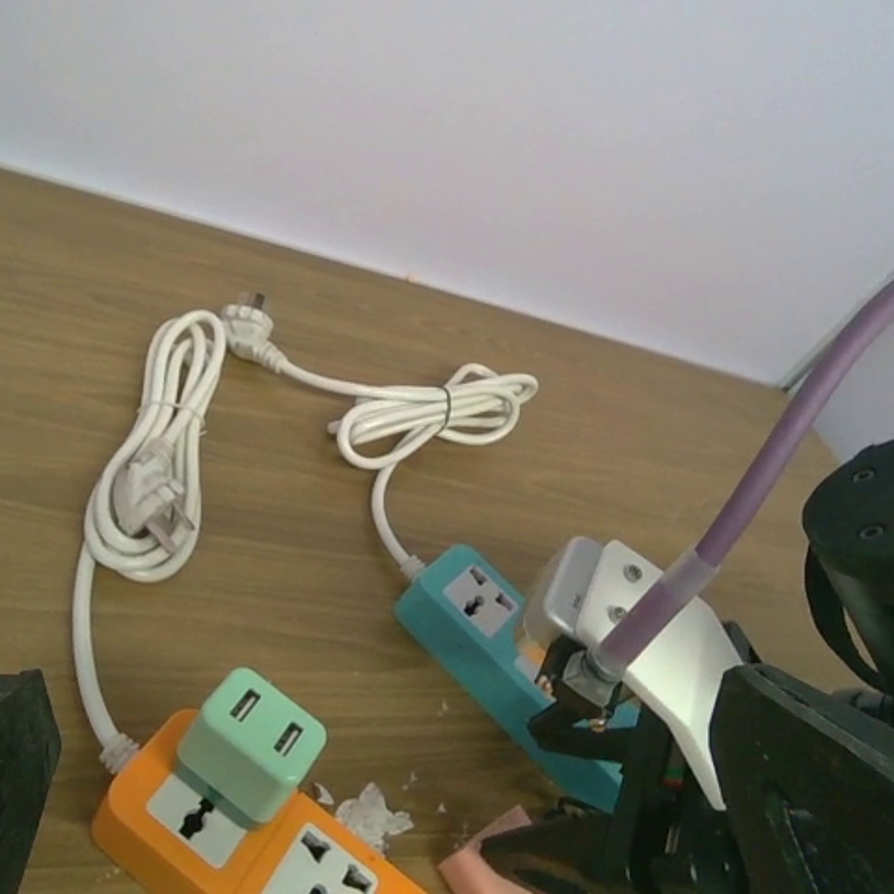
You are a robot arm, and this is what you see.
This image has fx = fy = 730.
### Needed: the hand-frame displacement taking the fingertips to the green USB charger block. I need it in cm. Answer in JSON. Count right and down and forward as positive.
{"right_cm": -4.0, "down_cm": 11.2, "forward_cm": 9.9}

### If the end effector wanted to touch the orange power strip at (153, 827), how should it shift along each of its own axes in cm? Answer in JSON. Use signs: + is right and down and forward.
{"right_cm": -7.6, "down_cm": 14.7, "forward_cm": 9.5}

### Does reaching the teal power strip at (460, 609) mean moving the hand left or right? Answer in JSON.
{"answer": "right"}

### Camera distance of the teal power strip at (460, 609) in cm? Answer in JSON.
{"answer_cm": 37.1}

